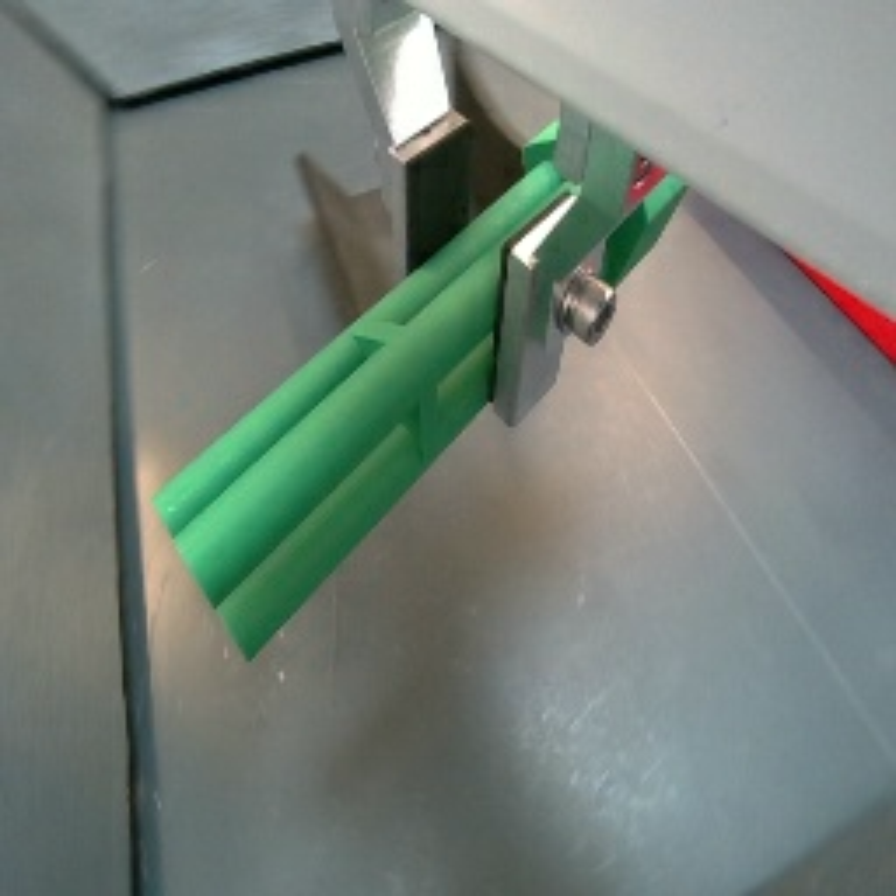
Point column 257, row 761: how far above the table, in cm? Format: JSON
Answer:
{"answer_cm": 0.0}
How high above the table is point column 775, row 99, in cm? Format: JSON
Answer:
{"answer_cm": 17.6}
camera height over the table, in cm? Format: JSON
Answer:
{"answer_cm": 20.4}
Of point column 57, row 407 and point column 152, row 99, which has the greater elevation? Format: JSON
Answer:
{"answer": "point column 57, row 407"}
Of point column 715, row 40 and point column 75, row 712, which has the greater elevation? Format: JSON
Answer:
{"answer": "point column 715, row 40"}
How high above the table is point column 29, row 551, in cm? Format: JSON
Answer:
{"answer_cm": 3.2}
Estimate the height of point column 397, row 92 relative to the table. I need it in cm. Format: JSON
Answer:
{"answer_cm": 14.5}
